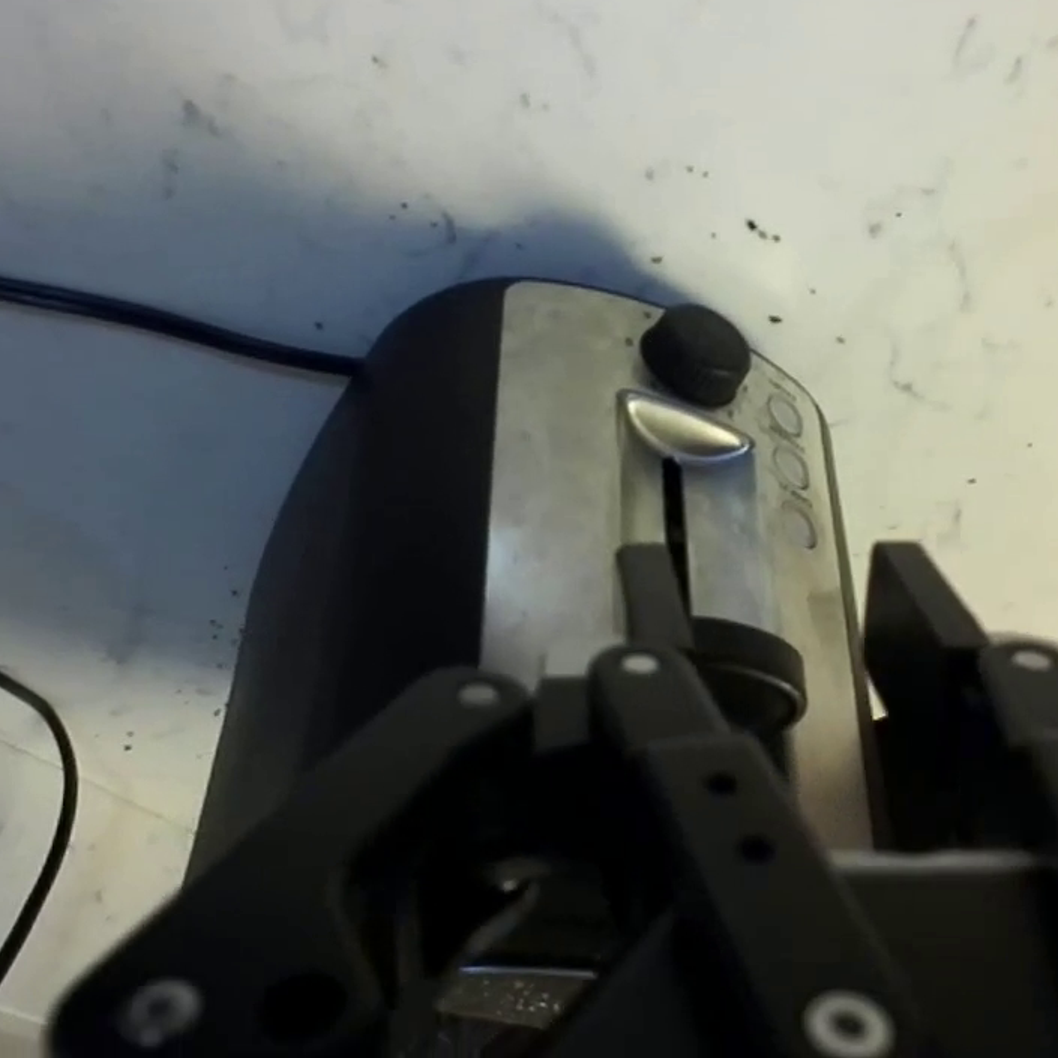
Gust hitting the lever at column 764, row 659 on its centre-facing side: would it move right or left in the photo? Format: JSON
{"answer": "right"}
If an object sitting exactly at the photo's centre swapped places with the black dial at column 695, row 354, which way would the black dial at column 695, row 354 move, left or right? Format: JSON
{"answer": "left"}
